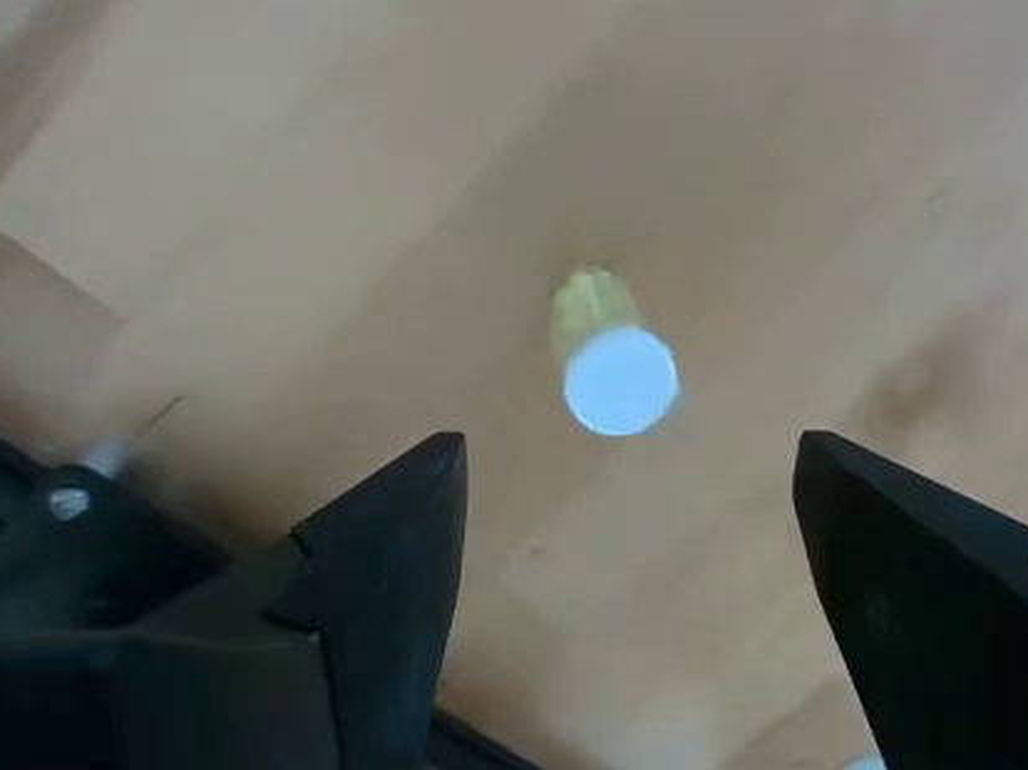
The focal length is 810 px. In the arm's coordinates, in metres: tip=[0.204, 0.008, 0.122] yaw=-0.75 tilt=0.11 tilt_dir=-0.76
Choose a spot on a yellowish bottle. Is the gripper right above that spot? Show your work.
Yellowish bottle: at (614, 366)
Where the gripper would land: (538, 236)
Gap right in the picture: about 0.013 m
Gap up in the picture: about -0.018 m
Picture right, in the arm's axes = (cos(yaw), sin(yaw)) = (cos(-0.75), sin(-0.75)) = (0.732, -0.682)
Picture up, in the arm's axes = (-sin(yaw), cos(yaw)) = (0.682, 0.732)
Move = gap right * picture right + gap up * picture up = 0.013 * (0.732, -0.682) + (-0.018) * (0.682, 0.732) = (-0.003, -0.022) m
Target = tip + move = (0.204, 0.008) + (-0.003, -0.022) = (0.201, -0.014) m
Distance to move = sqrt((-0.003)^2 + (-0.022)^2) = 0.022 m
Lined up (within 0.02 m)? 0.022 >= 0.02, so no
